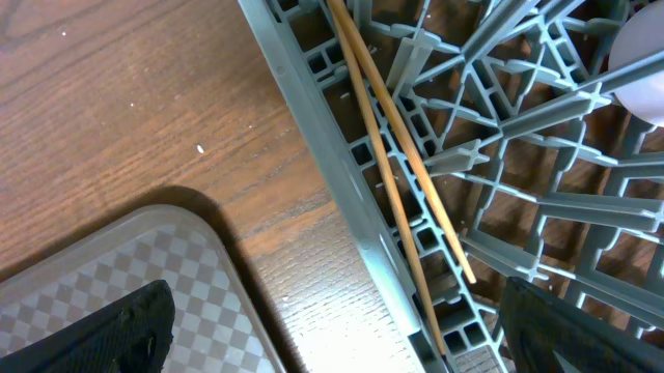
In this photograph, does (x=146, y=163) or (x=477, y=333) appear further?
(x=146, y=163)

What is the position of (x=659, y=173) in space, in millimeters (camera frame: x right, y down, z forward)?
(181, -6, 183)

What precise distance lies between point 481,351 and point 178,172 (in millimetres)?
243

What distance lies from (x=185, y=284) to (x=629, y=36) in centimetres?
31.6

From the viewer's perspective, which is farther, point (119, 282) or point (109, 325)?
point (119, 282)

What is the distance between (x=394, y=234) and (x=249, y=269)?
0.354 feet

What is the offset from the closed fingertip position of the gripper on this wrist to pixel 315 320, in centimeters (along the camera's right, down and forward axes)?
(-0.9, 6.2, 14.5)

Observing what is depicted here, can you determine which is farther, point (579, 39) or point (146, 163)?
point (146, 163)

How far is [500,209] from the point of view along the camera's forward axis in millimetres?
227

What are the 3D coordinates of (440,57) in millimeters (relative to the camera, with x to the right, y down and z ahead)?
(73, -84, 220)

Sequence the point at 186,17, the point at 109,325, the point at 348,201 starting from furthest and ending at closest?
the point at 186,17 > the point at 348,201 > the point at 109,325

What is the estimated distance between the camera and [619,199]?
147 mm

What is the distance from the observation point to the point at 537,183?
22.5cm

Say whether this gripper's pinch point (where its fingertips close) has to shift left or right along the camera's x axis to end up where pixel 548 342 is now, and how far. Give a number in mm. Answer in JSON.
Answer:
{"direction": "right", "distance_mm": 50}

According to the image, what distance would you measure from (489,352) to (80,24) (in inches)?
14.81

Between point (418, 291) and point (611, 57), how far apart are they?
177 mm

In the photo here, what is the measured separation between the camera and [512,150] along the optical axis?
226 mm

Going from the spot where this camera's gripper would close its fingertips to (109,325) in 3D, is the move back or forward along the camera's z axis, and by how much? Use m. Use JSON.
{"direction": "back", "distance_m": 0.026}

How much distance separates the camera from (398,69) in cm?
17.4

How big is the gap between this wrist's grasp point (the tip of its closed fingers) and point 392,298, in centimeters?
4.8

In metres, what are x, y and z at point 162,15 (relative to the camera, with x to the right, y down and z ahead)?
(-0.124, -0.127, 0.249)

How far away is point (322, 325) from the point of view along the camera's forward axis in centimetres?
23.9

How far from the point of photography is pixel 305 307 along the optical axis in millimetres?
240

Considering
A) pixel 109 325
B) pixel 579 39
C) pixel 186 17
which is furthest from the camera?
pixel 186 17

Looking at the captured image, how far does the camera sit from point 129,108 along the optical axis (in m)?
0.25

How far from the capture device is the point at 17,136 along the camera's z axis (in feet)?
0.85

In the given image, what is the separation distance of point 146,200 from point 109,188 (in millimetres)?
32
